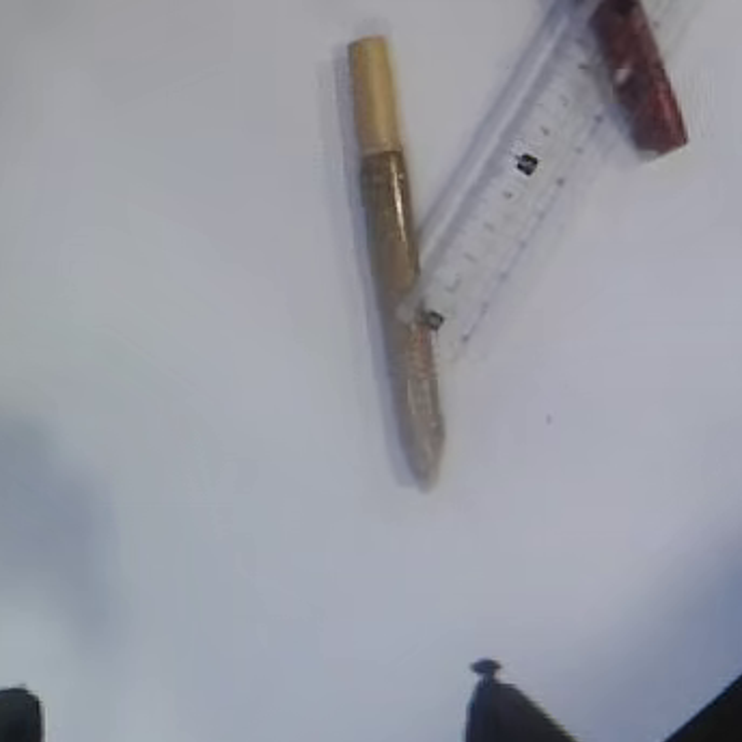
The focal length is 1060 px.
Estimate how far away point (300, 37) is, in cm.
31.0
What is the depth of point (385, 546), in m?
0.323
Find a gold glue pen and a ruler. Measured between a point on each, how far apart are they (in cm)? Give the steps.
Gold glue pen: pixel (393, 246), depth ~ 30.4 cm
Ruler: pixel (551, 128), depth ~ 31.1 cm
Difference across the image ~ 5.9 cm
Depth difference = 31.1 - 30.4 = 0.7 cm
Total distance = sqrt(difference across the image**2 + depth difference**2) = sqrt(5.9**2 + 0.7**2) = 5.9 cm
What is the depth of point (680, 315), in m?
0.315
